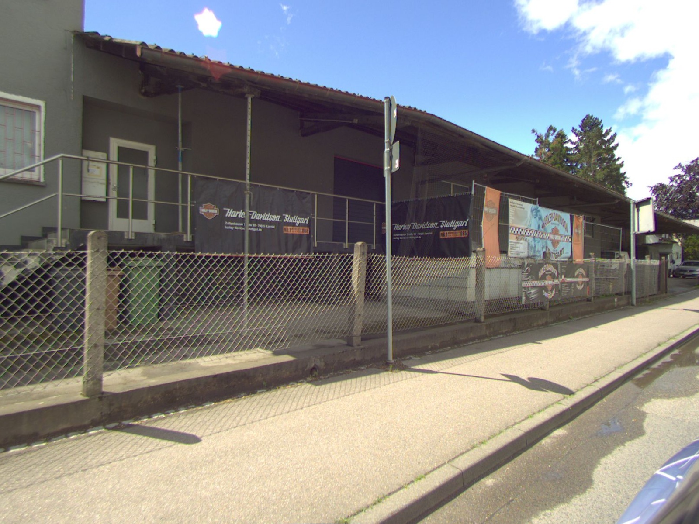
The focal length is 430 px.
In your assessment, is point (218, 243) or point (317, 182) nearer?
point (218, 243)

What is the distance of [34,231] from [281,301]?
5.14m

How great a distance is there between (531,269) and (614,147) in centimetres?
6706

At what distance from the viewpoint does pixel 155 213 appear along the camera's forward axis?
9.19 meters

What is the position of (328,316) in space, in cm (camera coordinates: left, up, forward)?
(42, -102, 839)

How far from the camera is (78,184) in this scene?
811 cm

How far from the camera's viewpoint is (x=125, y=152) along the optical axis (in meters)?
10.2

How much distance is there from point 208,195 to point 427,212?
5.07 metres

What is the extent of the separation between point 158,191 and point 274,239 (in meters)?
2.90

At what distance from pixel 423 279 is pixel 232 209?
15.7 ft

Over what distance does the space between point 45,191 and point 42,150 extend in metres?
0.68

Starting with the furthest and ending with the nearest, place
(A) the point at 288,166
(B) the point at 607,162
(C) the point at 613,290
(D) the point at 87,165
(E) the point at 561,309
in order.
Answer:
(B) the point at 607,162 → (C) the point at 613,290 → (A) the point at 288,166 → (E) the point at 561,309 → (D) the point at 87,165

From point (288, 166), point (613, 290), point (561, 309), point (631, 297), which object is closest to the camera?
point (561, 309)

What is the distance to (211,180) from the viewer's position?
783 centimetres

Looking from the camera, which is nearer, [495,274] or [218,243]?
[218,243]

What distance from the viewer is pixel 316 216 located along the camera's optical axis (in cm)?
963

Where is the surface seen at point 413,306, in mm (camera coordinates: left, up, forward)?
(-1500, -1010, 10449)

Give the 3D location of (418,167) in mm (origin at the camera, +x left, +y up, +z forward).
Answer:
(-2366, 3152, 15126)

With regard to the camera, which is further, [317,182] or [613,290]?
[613,290]

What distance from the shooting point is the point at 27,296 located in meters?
2.97

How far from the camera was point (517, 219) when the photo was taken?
11220mm

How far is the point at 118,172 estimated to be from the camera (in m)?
10.1

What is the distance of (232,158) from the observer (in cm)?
1000
